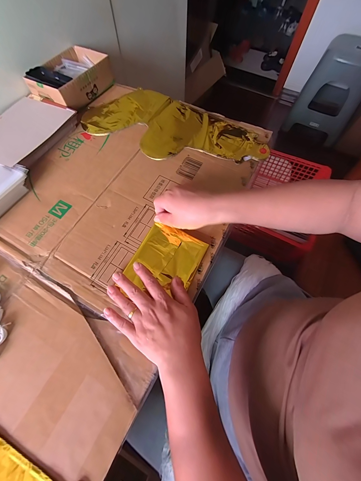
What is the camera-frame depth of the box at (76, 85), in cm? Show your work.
Edge pixels: (38, 97), (107, 54)
Physical span across the view ≈ 21.1 cm
Apparent span = √((107 − 38)² + (97 − 54)²) = 81 px
Focal length ≈ 220 px
Depth = focal length × physical span / apparent span = 220 × 21.1 / 81 = 57.3 cm
